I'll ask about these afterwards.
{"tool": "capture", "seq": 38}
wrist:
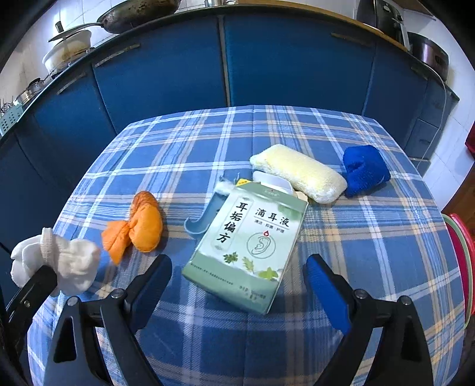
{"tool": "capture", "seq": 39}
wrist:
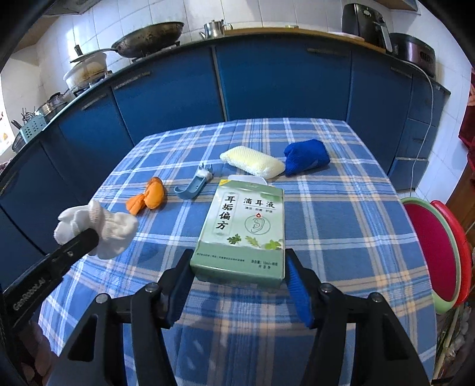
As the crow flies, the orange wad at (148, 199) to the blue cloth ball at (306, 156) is 221mm.
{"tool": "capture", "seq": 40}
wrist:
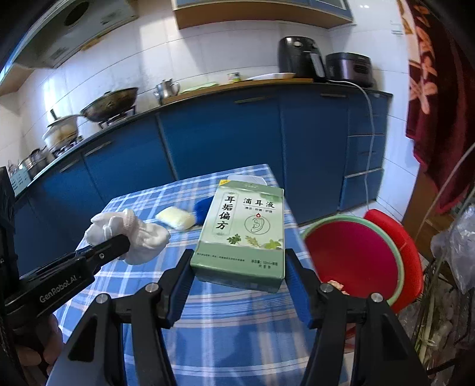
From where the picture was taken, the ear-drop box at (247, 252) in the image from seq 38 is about 106mm away.
